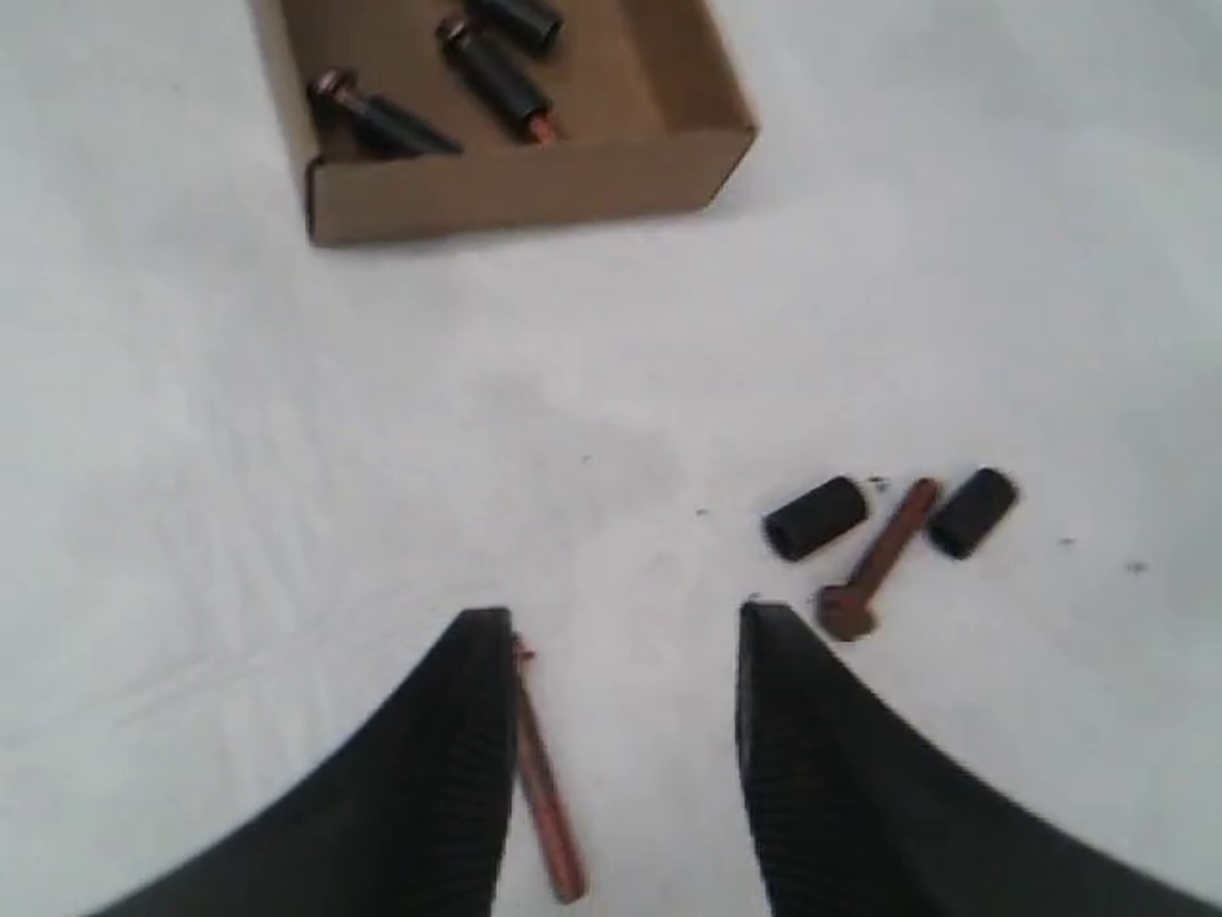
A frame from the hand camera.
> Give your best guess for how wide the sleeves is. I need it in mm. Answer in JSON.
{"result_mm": 18}
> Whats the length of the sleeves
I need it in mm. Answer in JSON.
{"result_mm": 38}
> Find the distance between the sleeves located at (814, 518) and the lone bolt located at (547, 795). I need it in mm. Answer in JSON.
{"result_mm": 124}
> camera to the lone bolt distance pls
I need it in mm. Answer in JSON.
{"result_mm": 270}
